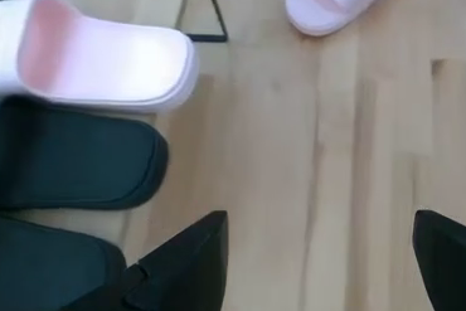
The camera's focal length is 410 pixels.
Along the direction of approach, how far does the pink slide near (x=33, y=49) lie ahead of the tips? 263 mm
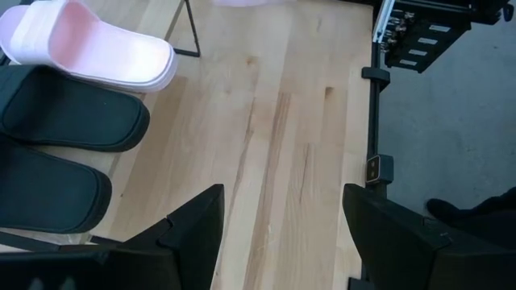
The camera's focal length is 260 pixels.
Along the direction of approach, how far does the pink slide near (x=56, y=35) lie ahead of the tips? 251 mm
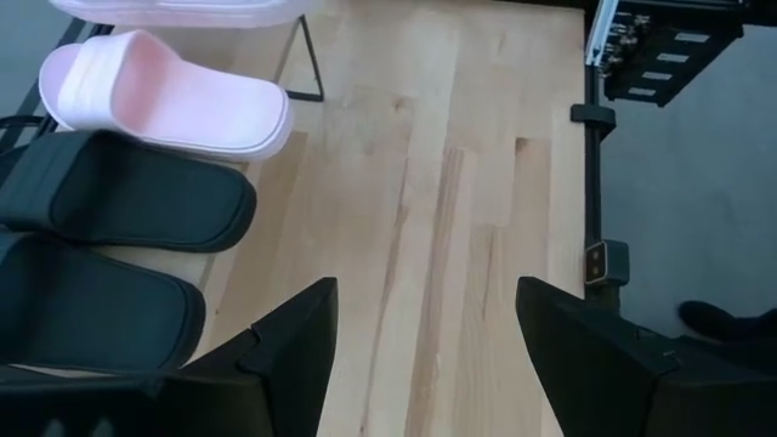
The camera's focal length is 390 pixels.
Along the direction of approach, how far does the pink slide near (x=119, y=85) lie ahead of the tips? 253 mm
